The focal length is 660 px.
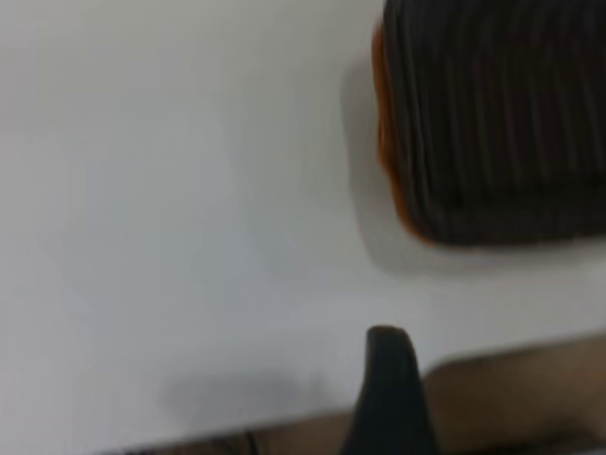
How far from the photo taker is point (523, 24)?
536 millimetres

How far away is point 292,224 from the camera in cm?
56.9

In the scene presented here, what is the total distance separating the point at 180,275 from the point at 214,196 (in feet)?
0.243

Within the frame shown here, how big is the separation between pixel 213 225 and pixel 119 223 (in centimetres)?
8.0

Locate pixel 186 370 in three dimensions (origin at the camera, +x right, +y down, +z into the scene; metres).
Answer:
(-0.094, 0.116, 0.542)

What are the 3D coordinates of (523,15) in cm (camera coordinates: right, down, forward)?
(17.5, -16.8, 53.1)

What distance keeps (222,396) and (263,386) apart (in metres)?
0.034

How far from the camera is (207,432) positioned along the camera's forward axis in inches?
20.99

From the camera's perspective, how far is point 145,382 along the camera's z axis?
540 mm

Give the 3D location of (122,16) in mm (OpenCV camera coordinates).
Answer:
(-163, -191, 606)

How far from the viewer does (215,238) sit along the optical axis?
1.853 feet

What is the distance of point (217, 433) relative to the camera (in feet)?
1.751

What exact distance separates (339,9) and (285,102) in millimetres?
103

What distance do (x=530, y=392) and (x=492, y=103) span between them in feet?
0.805

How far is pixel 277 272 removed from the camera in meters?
0.560

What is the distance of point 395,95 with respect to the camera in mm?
473

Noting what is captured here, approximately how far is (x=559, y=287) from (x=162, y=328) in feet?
1.093

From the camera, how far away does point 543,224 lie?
0.459 meters
